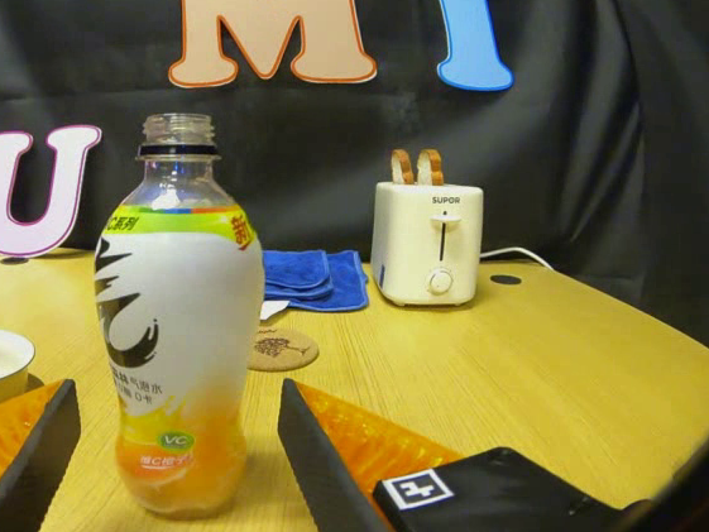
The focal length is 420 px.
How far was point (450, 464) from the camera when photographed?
0.10m

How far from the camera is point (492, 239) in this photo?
0.77 meters

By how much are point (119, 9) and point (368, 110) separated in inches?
20.62

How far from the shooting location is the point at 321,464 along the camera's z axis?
0.362ft

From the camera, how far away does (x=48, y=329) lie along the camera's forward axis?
0.35 metres

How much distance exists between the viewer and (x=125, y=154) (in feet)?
2.03

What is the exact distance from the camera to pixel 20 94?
51.1 cm

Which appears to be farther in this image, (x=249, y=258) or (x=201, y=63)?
(x=201, y=63)

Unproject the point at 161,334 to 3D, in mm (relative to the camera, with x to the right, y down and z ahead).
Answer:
(-63, 28, 123)

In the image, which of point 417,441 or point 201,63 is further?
point 201,63

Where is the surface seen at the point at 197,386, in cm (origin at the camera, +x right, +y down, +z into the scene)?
(-5.4, 5.2, 13.7)

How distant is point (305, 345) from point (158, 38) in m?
0.64

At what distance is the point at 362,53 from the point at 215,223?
63.4 cm

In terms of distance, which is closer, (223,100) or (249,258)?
(249,258)

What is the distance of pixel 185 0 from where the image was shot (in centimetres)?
53.7

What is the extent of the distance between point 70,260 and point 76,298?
232 mm

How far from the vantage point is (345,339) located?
0.43 metres
